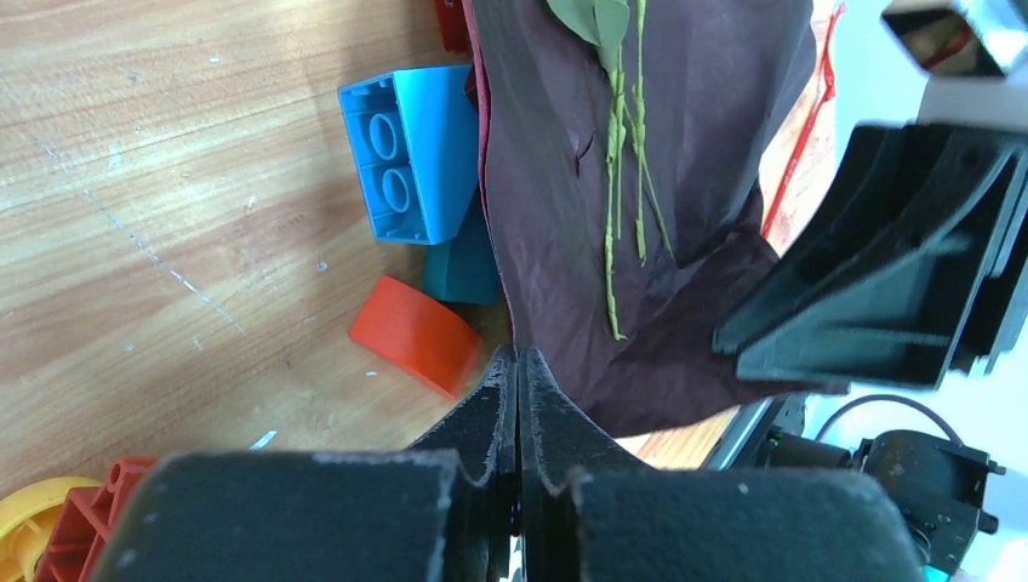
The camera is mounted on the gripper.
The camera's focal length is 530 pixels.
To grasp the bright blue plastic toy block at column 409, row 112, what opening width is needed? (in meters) around 0.038 m
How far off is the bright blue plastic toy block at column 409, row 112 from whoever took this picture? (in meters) around 0.141 m
